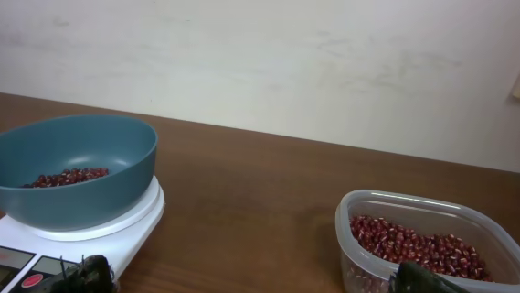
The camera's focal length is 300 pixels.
jaw tip to the bowl at <61, 143> distance:
37 centimeters
required lateral move for the scale at <15, 252>:
left
end effector to the scale at <15, 252> axial:
15 centimeters
